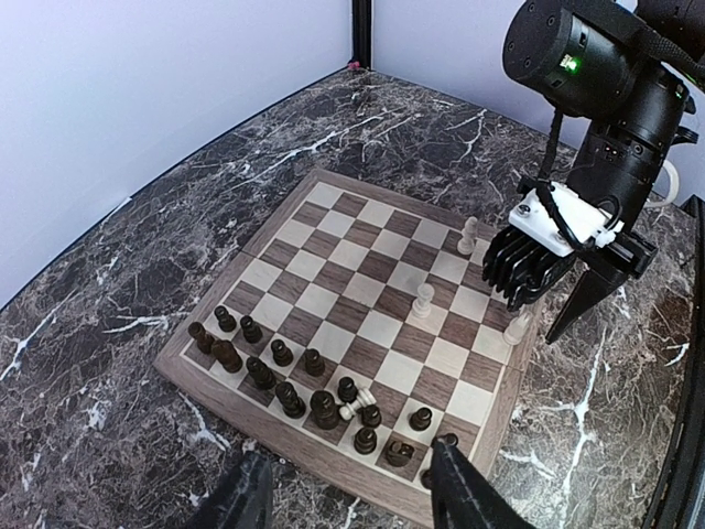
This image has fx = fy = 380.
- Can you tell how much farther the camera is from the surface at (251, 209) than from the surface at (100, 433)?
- 0.168 metres.
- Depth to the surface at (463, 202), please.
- 0.442 metres.
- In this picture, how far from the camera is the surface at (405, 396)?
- 0.277 metres.
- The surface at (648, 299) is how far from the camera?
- 0.341 metres.
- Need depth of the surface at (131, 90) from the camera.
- 0.424 metres.
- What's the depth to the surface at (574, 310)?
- 0.219 metres.
